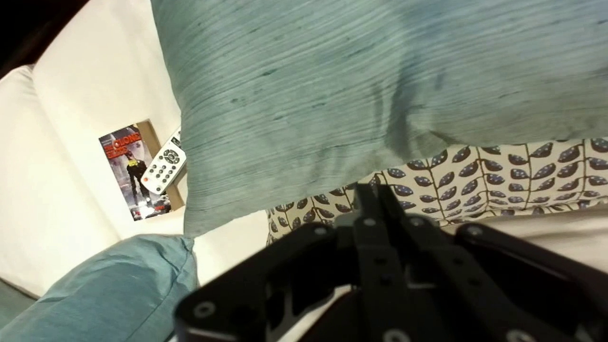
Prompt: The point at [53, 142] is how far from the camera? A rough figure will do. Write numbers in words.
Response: seventy-five centimetres

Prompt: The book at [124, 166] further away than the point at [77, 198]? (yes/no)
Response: no

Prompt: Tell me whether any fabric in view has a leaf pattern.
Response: Yes, it does.

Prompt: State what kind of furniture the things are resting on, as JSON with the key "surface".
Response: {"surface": "sofa"}

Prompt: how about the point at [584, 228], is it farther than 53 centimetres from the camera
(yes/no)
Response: no

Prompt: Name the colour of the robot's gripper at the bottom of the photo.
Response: The gripper is black.

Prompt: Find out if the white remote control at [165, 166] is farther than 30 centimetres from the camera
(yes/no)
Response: yes

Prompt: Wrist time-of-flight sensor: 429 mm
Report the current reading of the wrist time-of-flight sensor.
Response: The wrist time-of-flight sensor reads 429 mm.

